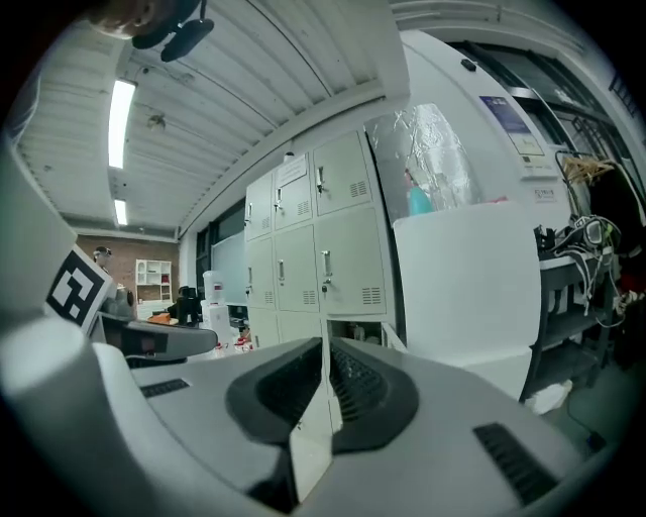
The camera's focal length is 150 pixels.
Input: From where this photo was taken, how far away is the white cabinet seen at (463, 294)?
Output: 0.369 m
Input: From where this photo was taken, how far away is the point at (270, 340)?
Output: 0.818 m
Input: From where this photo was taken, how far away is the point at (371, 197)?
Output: 0.578 m
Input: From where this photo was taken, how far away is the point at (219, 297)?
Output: 1.801 m
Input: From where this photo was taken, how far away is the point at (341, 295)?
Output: 0.609 m
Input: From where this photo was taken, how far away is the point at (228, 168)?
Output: 1.982 m
